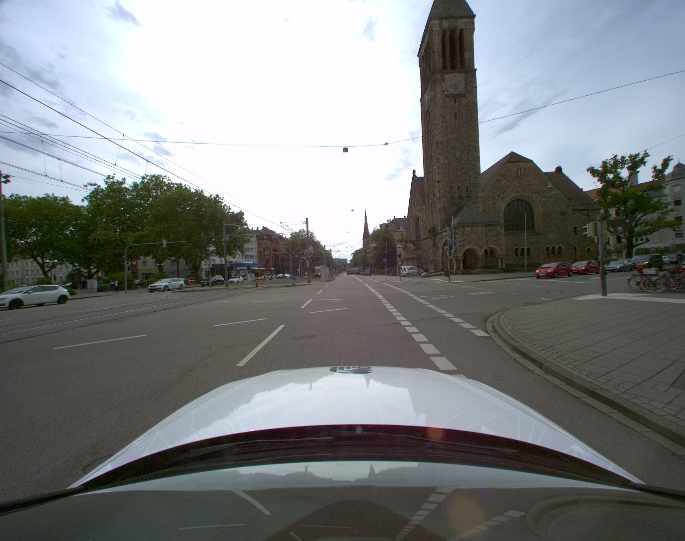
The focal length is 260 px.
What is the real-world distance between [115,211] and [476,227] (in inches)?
2521

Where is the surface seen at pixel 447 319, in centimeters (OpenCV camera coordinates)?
(279, 139, 716)

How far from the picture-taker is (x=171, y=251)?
46669 mm

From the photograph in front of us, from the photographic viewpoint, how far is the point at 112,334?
6.52m

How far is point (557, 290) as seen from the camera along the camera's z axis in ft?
43.2

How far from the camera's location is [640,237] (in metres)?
64.4

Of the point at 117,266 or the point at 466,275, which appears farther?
the point at 117,266

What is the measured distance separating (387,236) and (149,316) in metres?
60.1

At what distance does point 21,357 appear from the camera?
4834mm

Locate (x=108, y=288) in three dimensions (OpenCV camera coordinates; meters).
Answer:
(-30.20, 2.38, 32.41)

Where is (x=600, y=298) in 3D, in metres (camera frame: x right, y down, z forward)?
(9.49, 1.10, 9.61)

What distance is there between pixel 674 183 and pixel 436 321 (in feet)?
300

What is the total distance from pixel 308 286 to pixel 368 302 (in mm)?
13747

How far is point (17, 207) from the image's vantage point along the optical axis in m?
48.1

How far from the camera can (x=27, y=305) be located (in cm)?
1634

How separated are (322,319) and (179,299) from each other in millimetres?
12549

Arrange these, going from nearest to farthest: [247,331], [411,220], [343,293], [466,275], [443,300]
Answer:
[247,331] < [443,300] < [343,293] < [466,275] < [411,220]

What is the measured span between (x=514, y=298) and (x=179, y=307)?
14.9 metres

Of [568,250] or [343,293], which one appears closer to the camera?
[343,293]

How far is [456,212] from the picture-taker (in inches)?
1624

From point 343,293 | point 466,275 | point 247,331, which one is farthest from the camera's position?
point 466,275

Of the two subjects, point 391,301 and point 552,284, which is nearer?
point 391,301

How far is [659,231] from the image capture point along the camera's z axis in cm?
6152
